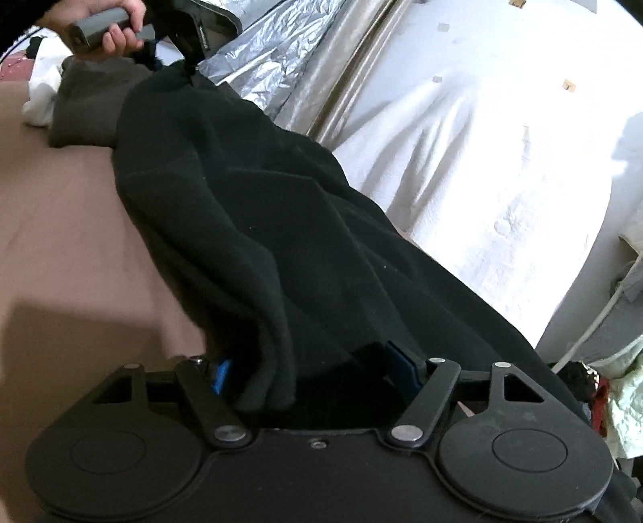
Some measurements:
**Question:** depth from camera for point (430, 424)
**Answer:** 59 mm

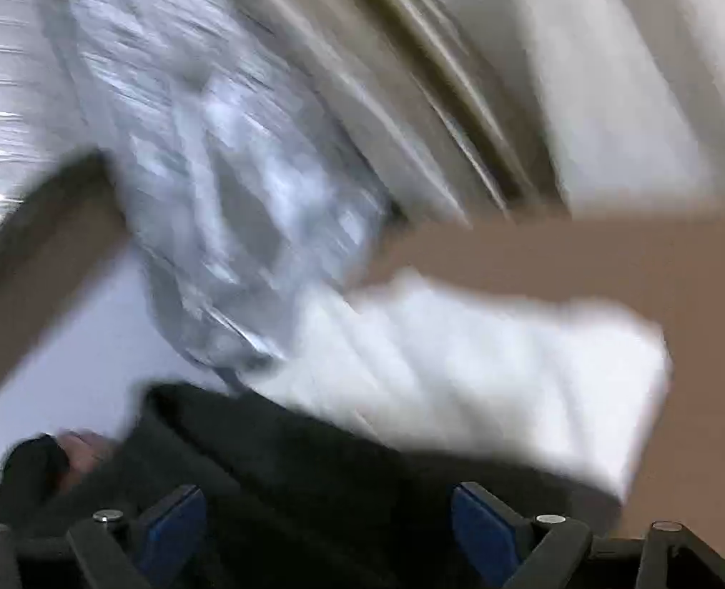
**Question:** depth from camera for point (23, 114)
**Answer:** 587 mm

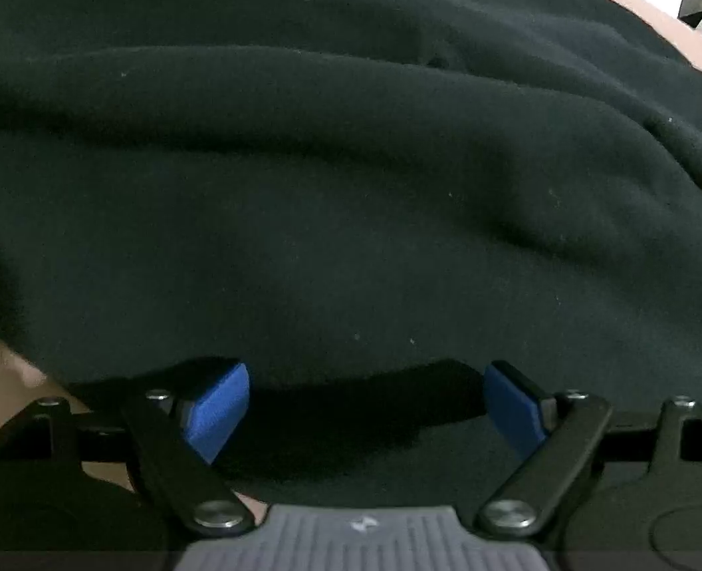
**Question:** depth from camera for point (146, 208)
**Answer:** 135 mm

